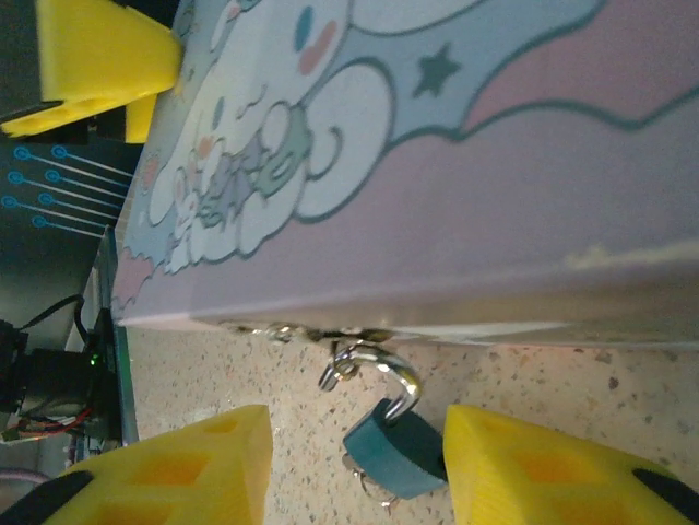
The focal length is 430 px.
Of the pale cartoon tin near column 437, row 163 and the small dark blue padlock near column 399, row 448, the lower depth value goes to the pale cartoon tin.
The surface at column 140, row 410 is at a depth of 13 inches.
The camera is separated from the surface at column 47, row 24 by 5 inches.
Comparing the surface at column 261, row 318 with the surface at column 370, row 407, the object at greater depth is the surface at column 370, row 407.
From the viewpoint of this photo, the surface at column 428, row 394 is 5 inches away.
The 3D distance between the small dark blue padlock near column 399, row 448 and the pale cartoon tin near column 437, row 163 comes to 3 inches.
The vector from the surface at column 47, row 24 to the surface at column 370, row 407 has a length of 6 inches.
